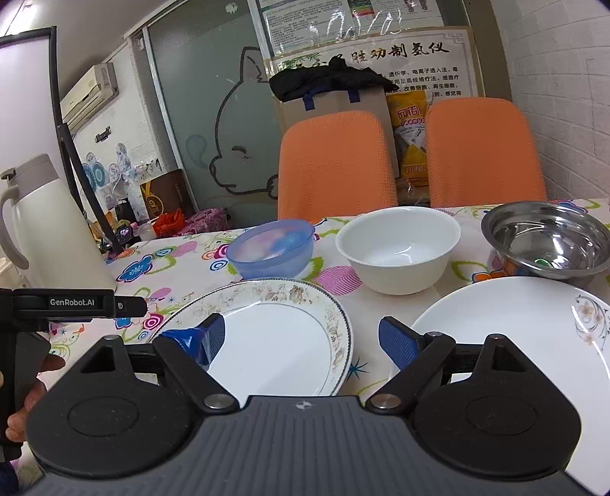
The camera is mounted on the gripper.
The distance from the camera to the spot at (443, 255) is twenty centimetres.
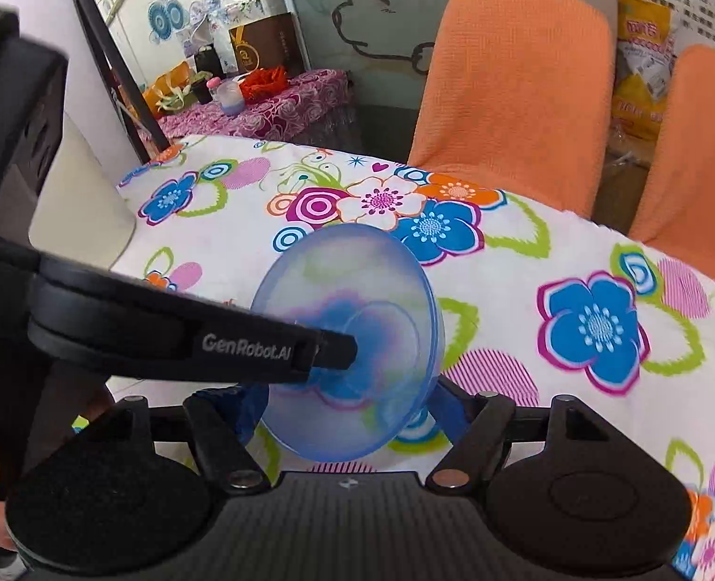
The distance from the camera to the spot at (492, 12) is forty-six centimetres.
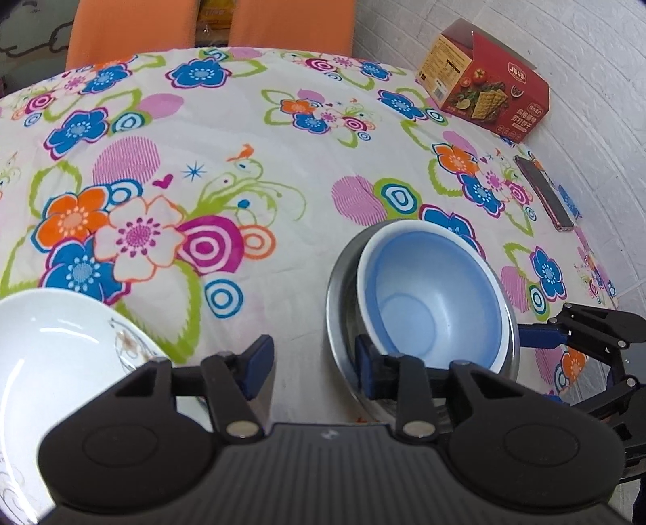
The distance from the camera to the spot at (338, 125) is thirty-one centimetres.
